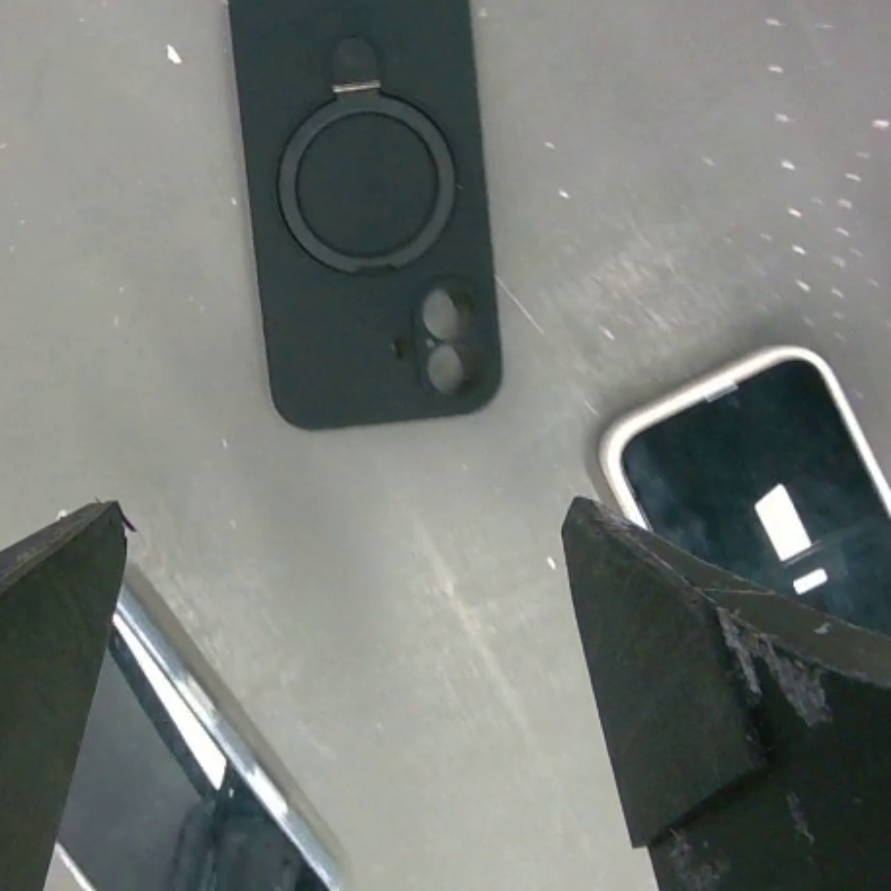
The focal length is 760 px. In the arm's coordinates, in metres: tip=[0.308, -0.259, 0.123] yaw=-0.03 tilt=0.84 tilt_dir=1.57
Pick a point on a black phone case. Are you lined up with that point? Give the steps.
Black phone case: at (375, 190)
Where the gripper would land if lowered straight down: (357, 470)
Gap right in the picture: about 0.006 m
Gap up in the picture: about 0.090 m
Picture right, in the arm's axes = (cos(yaw), sin(yaw)) = (cos(-0.03), sin(-0.03)) = (1.000, -0.030)
Picture up, in the arm's axes = (-sin(yaw), cos(yaw)) = (0.030, 1.000)
Move = gap right * picture right + gap up * picture up = 0.006 * (1.000, -0.030) + 0.090 * (0.030, 1.000) = (0.009, 0.090) m
Target = tip + move = (0.308, -0.259) + (0.009, 0.090) = (0.317, -0.169) m
Distance to move = sqrt(0.009^2 + 0.090^2) = 0.090 m
Lined up (within 0.02 m)? 0.090 >= 0.02, so no
